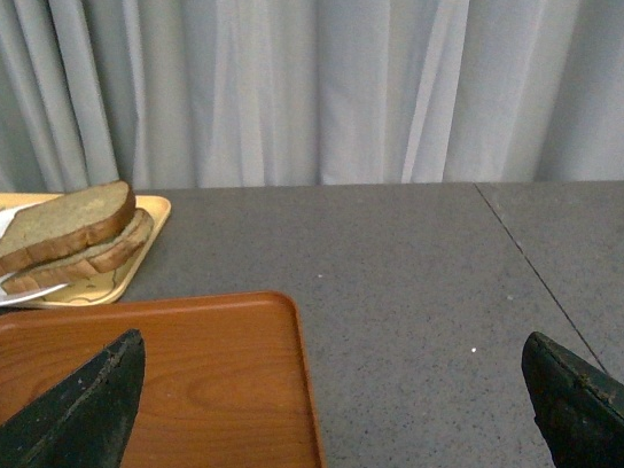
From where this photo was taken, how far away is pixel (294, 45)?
About 60.3cm
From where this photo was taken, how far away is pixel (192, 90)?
About 61.2cm
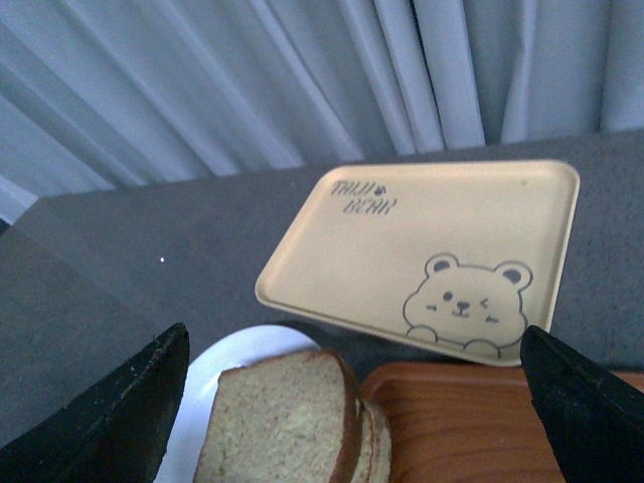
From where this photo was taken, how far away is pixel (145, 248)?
About 67.8cm
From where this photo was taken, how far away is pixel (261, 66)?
About 51.2cm
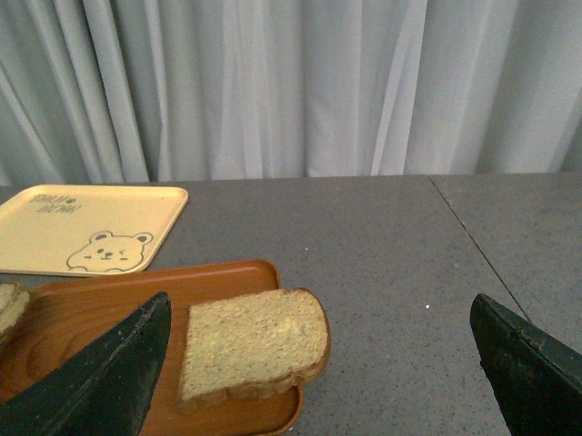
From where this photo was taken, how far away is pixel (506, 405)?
About 8.4cm
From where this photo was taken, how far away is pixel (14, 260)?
About 49.8cm
